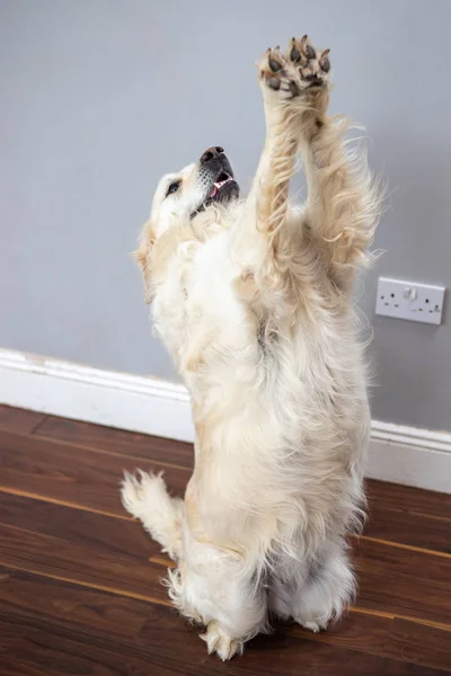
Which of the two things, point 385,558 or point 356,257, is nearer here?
point 356,257

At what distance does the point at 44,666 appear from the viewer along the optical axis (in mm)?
1709

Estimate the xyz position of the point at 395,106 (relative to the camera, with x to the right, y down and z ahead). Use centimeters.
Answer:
(38, -52, 178)

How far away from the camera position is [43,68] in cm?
202

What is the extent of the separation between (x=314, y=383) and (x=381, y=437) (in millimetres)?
748

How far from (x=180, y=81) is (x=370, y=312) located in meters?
0.74

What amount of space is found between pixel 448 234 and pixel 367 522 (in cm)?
77

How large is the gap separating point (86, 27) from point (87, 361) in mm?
953

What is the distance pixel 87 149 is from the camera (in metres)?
2.08

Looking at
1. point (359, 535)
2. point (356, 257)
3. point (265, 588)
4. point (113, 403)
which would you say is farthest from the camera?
point (113, 403)

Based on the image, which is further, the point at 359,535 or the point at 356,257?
the point at 359,535

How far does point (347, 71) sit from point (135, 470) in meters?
1.21

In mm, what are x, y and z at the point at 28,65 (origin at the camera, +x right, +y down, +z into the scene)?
(-500, -692, 2033)

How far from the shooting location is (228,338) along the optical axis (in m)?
1.47

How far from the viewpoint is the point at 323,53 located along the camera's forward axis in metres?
1.24

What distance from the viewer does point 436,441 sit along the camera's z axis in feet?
6.94

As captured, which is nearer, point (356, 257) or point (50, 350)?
point (356, 257)

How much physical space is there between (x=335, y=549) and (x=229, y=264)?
0.71 m

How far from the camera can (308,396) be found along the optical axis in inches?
58.4

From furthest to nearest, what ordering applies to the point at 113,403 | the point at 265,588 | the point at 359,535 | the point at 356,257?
the point at 113,403 → the point at 359,535 → the point at 265,588 → the point at 356,257

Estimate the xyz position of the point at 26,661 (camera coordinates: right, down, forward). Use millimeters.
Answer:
(-427, 696, 1718)

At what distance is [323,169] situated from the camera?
4.57ft

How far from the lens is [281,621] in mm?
1831
